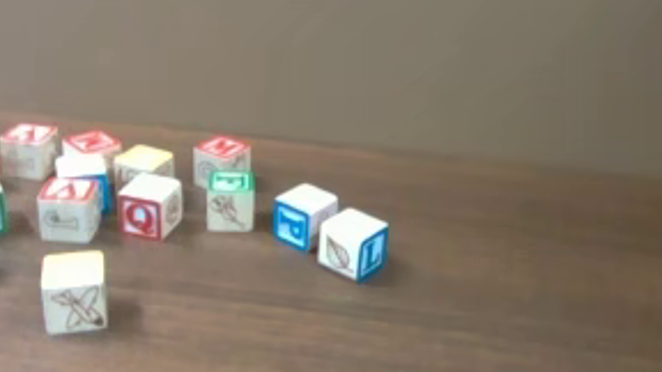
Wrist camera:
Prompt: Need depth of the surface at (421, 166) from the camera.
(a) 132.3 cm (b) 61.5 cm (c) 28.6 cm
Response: (b) 61.5 cm

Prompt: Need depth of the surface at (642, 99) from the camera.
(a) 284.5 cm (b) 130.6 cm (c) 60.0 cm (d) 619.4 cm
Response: (c) 60.0 cm

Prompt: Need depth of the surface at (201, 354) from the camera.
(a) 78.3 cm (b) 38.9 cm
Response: (b) 38.9 cm

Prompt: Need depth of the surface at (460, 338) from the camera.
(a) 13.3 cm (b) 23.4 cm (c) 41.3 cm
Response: (c) 41.3 cm

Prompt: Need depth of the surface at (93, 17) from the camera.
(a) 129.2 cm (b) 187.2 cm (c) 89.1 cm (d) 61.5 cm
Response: (d) 61.5 cm

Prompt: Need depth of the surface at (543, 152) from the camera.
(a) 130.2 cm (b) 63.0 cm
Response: (b) 63.0 cm

